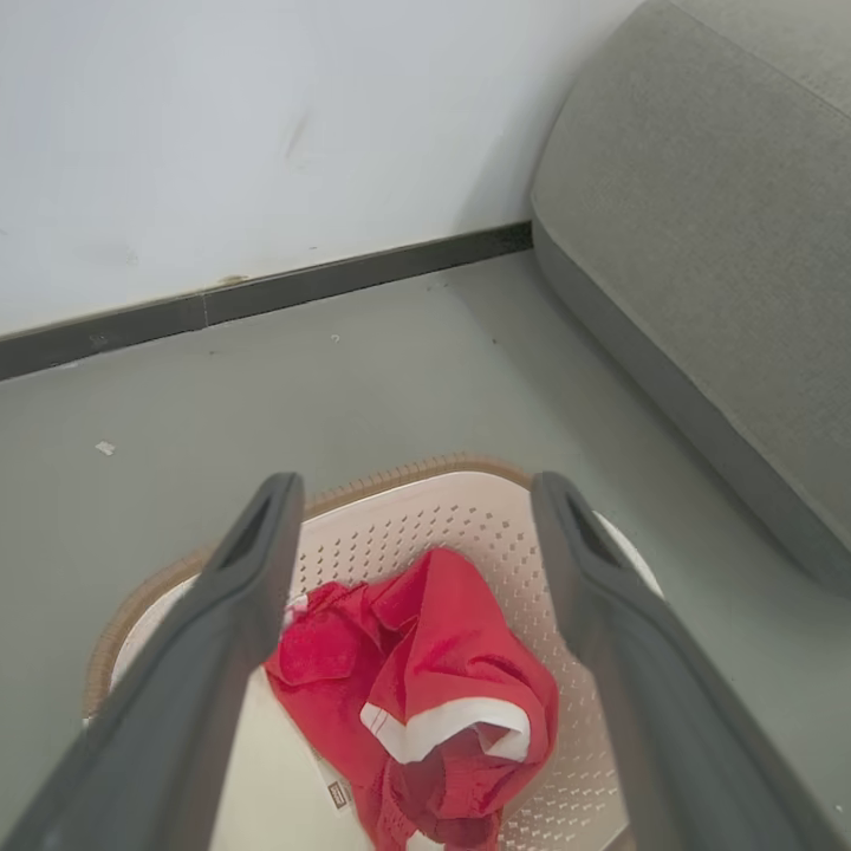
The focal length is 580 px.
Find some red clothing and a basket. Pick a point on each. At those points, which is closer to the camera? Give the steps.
Red clothing: at (415, 693), depth ≈ 33.1 cm
Basket: at (447, 500), depth ≈ 38.4 cm
Compare the depths: 33.1 < 38.4
Closer to the camera: red clothing
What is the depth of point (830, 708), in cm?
46.4
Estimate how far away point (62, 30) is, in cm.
34.6
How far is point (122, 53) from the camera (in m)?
0.372
